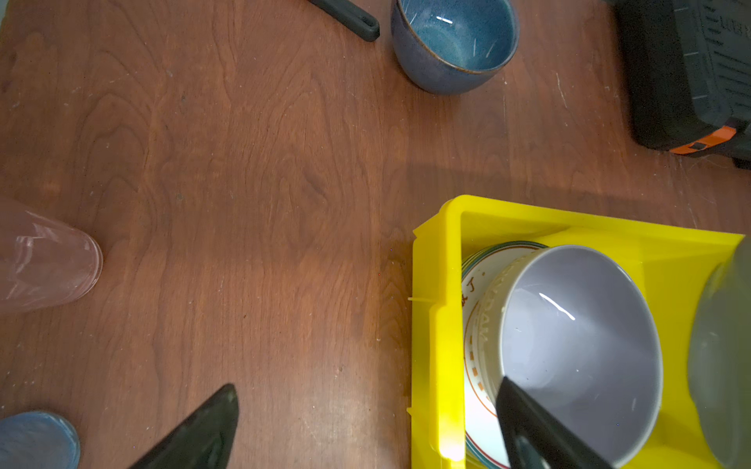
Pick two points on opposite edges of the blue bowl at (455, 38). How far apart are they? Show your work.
Real span: about 13.6 cm
Edge pixels: (394, 47), (516, 47)
Apparent span = 516 - 394 = 122 px
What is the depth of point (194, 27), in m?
0.27
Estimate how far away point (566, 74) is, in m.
0.39
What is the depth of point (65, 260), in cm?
18.8
